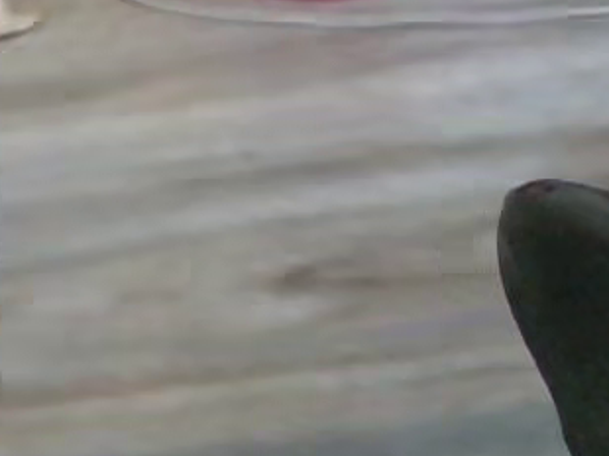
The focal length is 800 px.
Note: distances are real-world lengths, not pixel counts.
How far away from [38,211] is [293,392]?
125 mm

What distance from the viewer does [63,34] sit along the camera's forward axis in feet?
1.42

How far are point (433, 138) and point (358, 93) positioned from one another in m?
0.05

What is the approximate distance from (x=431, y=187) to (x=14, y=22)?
0.923 feet

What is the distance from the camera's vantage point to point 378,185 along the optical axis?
11.41 inches

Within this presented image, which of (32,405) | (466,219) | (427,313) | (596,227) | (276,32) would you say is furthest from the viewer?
(276,32)

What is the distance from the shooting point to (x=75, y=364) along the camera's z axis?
213mm

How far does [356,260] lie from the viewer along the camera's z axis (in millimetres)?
253

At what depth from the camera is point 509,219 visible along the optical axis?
0.11m

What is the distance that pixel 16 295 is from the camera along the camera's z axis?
0.776ft

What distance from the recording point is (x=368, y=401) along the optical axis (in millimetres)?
205

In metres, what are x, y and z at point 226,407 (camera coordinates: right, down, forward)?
(-0.020, 0.044, 0.202)

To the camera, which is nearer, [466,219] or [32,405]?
[32,405]

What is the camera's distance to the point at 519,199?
104 millimetres

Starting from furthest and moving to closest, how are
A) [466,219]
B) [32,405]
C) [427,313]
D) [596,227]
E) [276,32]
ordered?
[276,32] → [466,219] → [427,313] → [32,405] → [596,227]

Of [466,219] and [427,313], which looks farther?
[466,219]

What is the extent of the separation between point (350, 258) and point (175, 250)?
0.06 m

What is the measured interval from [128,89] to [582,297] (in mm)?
307

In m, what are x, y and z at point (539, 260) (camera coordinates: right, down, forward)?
(0.027, 0.003, 0.098)

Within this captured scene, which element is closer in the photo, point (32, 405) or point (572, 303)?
point (572, 303)

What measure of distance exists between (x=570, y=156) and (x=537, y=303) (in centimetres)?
21.9

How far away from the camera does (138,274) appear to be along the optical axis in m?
0.25

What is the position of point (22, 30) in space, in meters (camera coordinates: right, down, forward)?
(-0.164, -0.115, 0.436)
